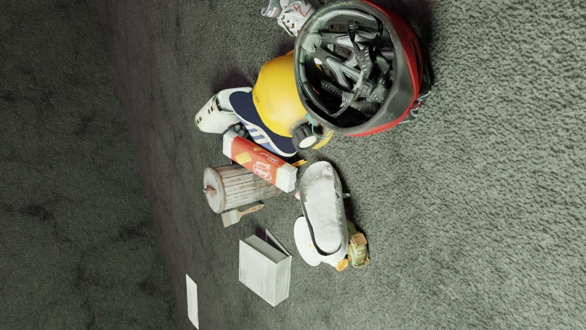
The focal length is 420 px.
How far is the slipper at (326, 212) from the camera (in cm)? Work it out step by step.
Edge pixels: (312, 163), (335, 265)
Actual size parallel to the image plane ~ 23.1 cm
Size in the image = sqrt((335 - 312)**2 + (265 - 163)**2) = 105 px
Distance from the camera = focal length * actual size / size in the image = 420 * 23.1 / 105 = 92.4 cm
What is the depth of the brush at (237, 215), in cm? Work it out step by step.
Edge pixels: (222, 219), (264, 205)
Actual size parallel to the image plane ~ 13.9 cm
Size in the image = sqrt((264 - 222)**2 + (219 - 205)**2) = 44 px
Distance from the camera = focal length * actual size / size in the image = 420 * 13.9 / 44 = 132.7 cm
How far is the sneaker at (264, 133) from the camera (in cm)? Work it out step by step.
Edge pixels: (231, 93), (289, 157)
Actual size parallel to the image plane ~ 23.5 cm
Size in the image = sqrt((289 - 231)**2 + (157 - 93)**2) = 86 px
Distance from the camera = focal length * actual size / size in the image = 420 * 23.5 / 86 = 114.8 cm
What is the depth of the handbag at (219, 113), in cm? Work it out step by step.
Edge pixels: (195, 125), (252, 88)
Actual size parallel to the image plane ~ 20.8 cm
Size in the image = sqrt((252 - 195)**2 + (125 - 88)**2) = 68 px
Distance from the camera = focal length * actual size / size in the image = 420 * 20.8 / 68 = 128.5 cm
